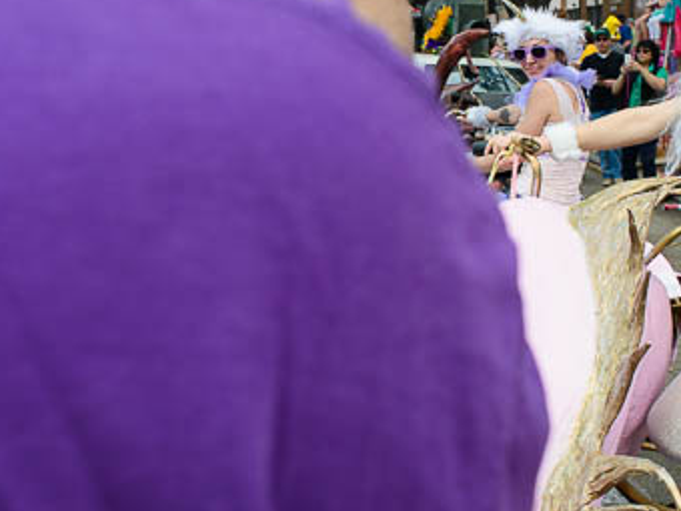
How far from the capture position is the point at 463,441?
54 cm

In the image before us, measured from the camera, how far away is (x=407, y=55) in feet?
2.01

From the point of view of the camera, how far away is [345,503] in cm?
51

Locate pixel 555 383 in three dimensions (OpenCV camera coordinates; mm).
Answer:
(479, 284, 2615)

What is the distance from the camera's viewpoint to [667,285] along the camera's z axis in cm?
362

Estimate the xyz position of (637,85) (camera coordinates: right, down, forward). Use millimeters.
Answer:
(3203, -1833, 12535)

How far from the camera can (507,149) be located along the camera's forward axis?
11.1 feet

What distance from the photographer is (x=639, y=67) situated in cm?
1189

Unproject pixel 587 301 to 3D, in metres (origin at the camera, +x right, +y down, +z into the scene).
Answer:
(0.57, 0.11, 2.71)

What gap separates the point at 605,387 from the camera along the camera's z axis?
8.74ft

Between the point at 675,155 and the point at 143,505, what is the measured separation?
3419 millimetres

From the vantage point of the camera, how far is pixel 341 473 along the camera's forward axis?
1.66 ft

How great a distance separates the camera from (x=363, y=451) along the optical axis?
51 cm

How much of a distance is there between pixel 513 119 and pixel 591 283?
2.30m
